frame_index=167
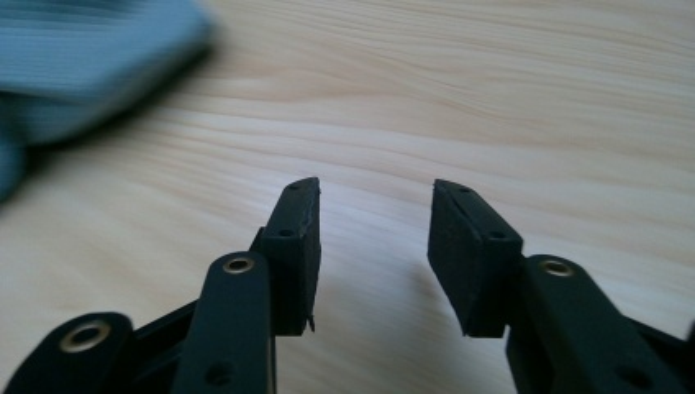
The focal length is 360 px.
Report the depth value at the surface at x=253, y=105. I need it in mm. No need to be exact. About 167 mm
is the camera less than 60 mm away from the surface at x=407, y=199 No
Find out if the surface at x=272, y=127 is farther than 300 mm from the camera No
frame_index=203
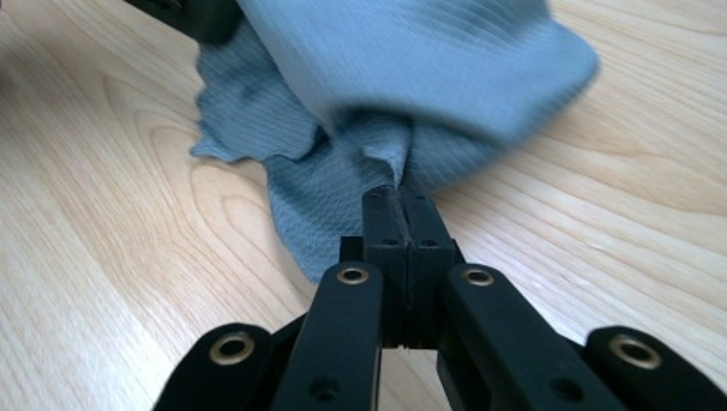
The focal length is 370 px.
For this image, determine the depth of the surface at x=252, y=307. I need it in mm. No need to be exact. About 120 mm
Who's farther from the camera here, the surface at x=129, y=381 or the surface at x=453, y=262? The surface at x=129, y=381
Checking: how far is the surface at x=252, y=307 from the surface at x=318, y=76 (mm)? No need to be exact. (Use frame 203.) About 76 mm
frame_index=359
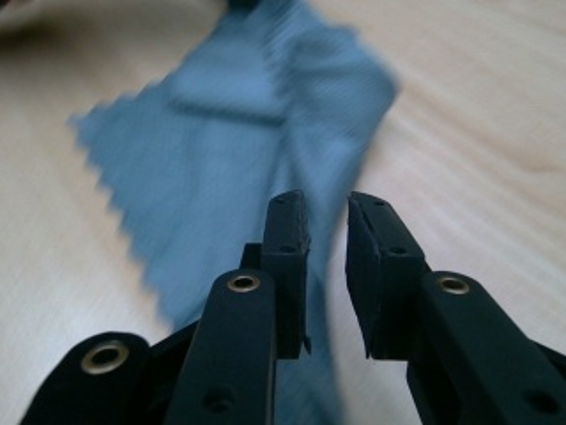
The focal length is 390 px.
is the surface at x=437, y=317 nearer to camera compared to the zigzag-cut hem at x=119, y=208 Yes
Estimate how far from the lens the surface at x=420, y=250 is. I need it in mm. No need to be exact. About 76 mm
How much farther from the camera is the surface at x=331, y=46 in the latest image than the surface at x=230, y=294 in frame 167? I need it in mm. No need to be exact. 143 mm
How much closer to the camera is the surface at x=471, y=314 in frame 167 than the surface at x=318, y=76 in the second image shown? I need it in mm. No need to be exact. 38 mm
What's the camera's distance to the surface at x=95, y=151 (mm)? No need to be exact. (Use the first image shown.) About 159 mm
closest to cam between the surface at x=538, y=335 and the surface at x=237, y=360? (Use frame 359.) The surface at x=237, y=360
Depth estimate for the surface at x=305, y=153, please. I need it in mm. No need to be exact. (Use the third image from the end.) About 149 mm
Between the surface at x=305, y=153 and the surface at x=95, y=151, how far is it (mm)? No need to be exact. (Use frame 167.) About 96 mm
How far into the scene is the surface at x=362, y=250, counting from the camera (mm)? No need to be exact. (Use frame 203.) About 82 mm
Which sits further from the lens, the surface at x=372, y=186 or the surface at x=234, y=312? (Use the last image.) The surface at x=372, y=186
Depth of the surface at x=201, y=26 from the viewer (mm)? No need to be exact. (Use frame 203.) About 123 mm
